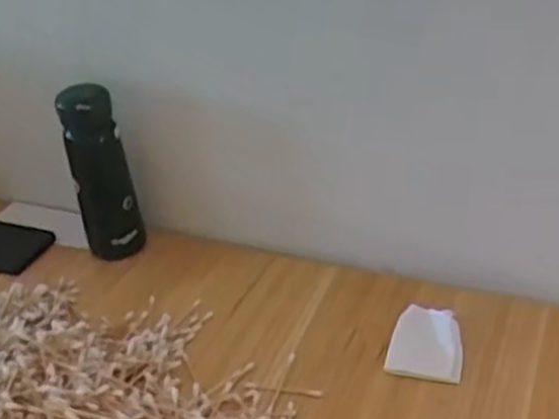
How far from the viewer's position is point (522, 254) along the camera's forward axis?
2.197 ft

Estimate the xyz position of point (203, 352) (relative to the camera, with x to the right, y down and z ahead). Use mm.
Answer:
(-71, 133, 690)

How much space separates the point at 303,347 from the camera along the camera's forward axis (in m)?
0.667

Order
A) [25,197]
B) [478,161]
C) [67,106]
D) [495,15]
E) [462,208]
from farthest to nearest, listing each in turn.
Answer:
[25,197], [67,106], [462,208], [478,161], [495,15]

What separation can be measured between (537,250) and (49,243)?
529 millimetres

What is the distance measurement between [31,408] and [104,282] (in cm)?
26.2

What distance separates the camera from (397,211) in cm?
68.7

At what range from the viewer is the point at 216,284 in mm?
802

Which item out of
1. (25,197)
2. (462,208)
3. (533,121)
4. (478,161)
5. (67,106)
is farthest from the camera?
(25,197)

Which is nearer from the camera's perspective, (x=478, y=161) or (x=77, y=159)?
(x=478, y=161)

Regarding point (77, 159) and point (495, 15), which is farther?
point (77, 159)

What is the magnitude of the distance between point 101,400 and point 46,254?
291 millimetres

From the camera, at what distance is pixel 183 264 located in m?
0.814

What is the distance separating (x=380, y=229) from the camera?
723mm

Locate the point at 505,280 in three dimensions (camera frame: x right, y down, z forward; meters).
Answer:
(0.222, 0.070, 0.718)

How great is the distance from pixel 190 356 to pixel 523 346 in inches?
11.71

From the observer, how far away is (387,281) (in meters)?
0.693

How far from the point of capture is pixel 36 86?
81.6cm

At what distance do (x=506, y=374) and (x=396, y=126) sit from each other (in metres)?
0.231

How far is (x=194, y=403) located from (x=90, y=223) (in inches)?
10.65

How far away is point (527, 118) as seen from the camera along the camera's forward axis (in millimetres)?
496

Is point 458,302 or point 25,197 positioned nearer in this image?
point 458,302

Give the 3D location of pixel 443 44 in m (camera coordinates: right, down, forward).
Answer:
(0.097, -0.098, 0.437)
